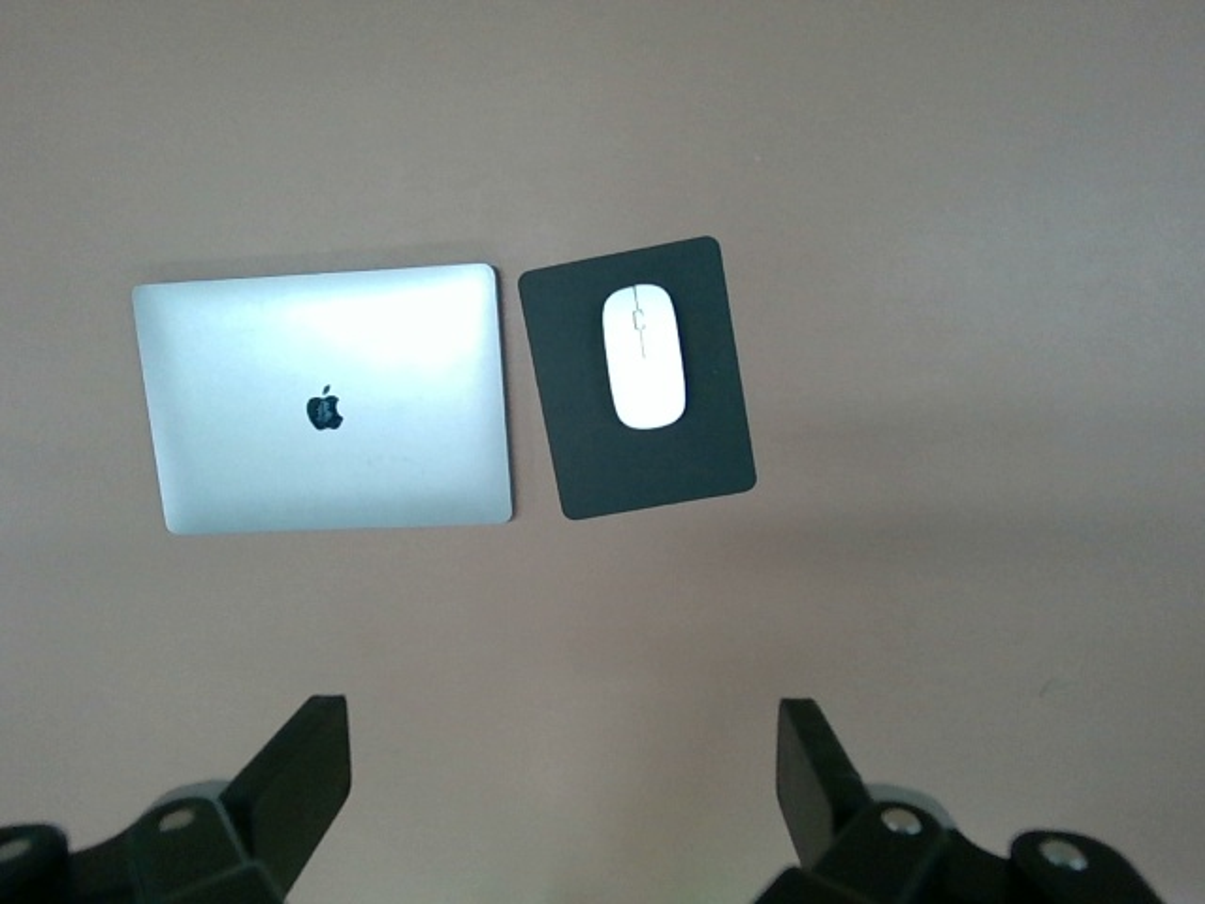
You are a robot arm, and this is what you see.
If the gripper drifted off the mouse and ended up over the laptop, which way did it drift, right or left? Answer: left
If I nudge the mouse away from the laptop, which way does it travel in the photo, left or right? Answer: right
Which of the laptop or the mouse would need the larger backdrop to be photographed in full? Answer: the laptop
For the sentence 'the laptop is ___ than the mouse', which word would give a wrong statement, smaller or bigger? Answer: smaller
